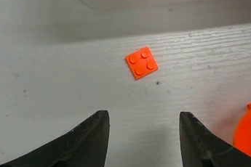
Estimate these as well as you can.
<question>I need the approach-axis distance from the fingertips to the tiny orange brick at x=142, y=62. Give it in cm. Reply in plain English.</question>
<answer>The axial distance from the jaws to the tiny orange brick at x=142, y=62 is 4.3 cm.</answer>
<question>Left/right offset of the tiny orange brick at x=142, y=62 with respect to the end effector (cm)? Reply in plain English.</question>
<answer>The arm's lateral step to align the jaws with the tiny orange brick at x=142, y=62 is 0.5 cm to the left.</answer>
